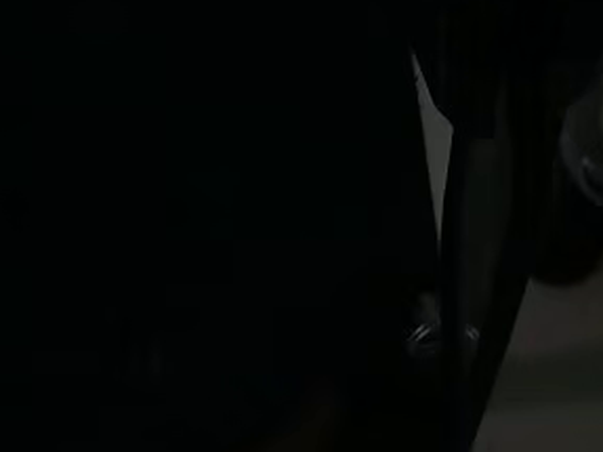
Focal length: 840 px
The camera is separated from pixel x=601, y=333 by 22 inches.
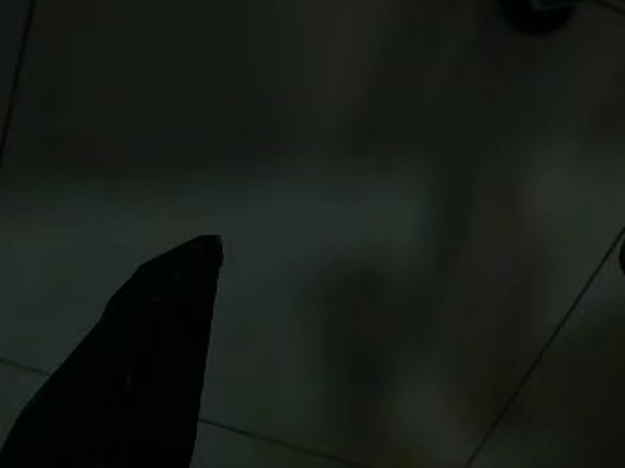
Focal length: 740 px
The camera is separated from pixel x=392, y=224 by 25 inches.
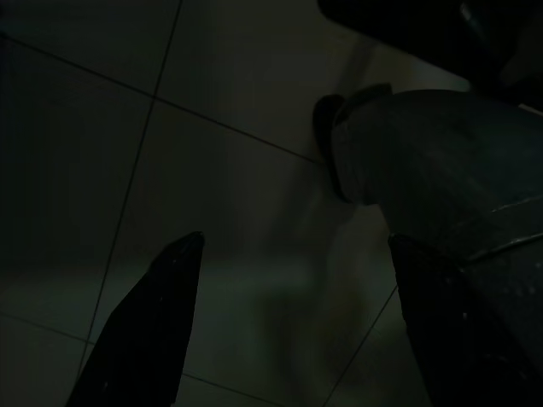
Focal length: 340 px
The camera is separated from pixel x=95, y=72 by 21 inches.
